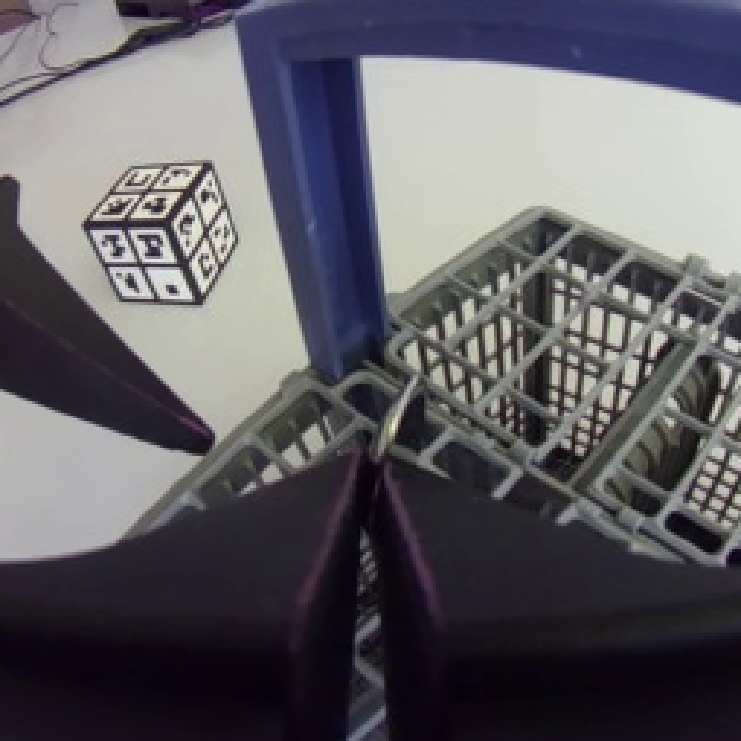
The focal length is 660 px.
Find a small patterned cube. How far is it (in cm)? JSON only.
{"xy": [164, 233], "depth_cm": 33.8}
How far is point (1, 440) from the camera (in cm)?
31.2
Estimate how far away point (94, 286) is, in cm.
40.2
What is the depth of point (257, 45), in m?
0.093
